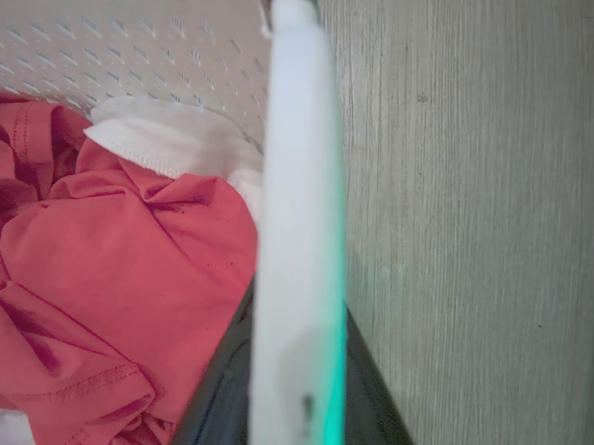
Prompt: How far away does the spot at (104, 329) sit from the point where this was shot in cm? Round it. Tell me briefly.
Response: It's 17 cm away.

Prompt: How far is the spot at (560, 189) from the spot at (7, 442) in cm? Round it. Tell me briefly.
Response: Close to 35 cm.

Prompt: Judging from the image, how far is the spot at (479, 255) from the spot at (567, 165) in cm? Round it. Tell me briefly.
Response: About 8 cm.

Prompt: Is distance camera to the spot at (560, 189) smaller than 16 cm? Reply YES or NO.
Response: NO

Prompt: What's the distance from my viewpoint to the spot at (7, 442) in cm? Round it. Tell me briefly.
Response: Close to 18 cm.

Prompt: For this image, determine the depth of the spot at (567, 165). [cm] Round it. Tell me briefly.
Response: Estimated at 20 cm.

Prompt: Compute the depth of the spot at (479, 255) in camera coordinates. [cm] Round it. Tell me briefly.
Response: 21 cm.

